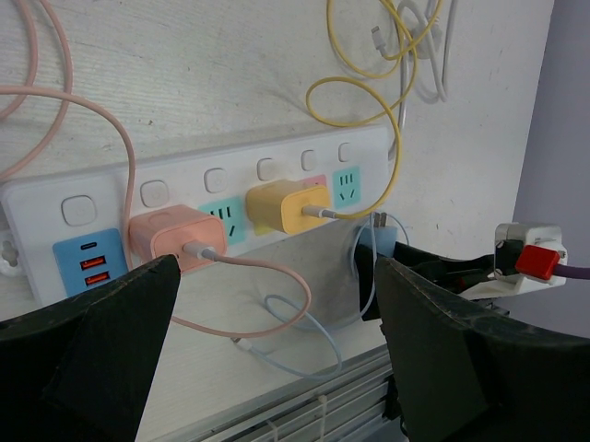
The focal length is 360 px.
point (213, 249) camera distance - 7.2 inches
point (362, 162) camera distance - 12.9 inches
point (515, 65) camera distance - 21.8 inches
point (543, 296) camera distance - 27.0 inches
